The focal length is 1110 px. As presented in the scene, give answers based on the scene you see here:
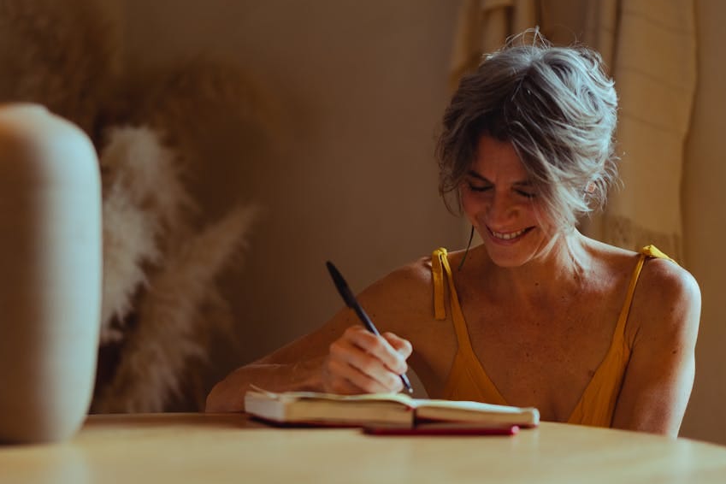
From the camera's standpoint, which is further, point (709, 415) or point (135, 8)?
point (135, 8)

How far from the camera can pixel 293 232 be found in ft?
9.57

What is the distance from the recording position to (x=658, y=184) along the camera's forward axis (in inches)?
86.8

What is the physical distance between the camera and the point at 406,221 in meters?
2.73

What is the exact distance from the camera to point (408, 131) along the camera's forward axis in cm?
273

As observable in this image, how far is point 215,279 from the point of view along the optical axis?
2.91m

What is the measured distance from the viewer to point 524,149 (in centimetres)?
155

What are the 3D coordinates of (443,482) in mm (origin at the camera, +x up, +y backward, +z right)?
(-161, -742, 54)

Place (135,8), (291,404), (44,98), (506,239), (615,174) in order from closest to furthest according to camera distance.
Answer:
1. (291,404)
2. (506,239)
3. (615,174)
4. (44,98)
5. (135,8)

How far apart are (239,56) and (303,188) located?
1.39ft

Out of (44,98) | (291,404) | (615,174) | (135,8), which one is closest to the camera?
(291,404)

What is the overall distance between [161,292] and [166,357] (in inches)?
5.7

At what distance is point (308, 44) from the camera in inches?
114

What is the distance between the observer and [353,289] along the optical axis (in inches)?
109

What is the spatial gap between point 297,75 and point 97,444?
81.1 inches

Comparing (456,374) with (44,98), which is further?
(44,98)

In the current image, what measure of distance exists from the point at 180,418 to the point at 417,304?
62 centimetres

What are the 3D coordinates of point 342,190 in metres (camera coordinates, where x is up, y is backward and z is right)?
(0.13, -2.84, -0.05)

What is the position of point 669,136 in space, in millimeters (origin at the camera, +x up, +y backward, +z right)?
(209, -2223, 607)

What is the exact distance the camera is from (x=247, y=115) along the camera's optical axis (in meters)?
2.75

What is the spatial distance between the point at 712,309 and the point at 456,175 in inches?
32.4

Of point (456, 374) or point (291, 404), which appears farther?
point (456, 374)

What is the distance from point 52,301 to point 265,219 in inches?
83.0
